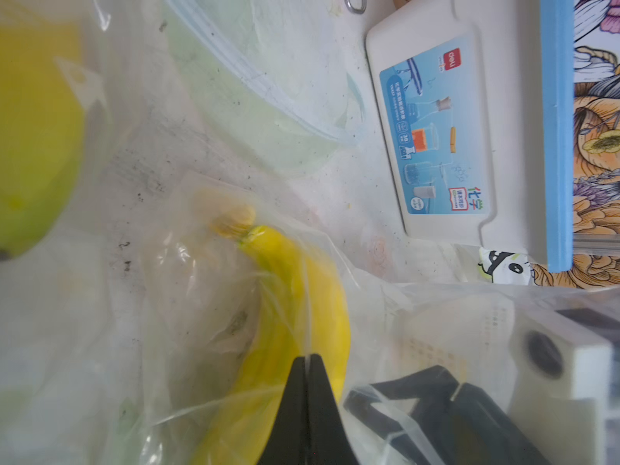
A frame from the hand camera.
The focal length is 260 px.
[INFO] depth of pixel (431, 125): 0.303 m
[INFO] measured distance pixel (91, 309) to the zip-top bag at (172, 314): 0.040 m
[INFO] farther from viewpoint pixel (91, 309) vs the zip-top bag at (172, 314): the zip-top bag at (172, 314)
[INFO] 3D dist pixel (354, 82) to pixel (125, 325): 0.310 m
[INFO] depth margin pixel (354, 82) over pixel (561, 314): 0.158 m
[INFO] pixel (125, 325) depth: 0.144 m
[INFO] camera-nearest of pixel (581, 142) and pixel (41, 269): pixel (41, 269)
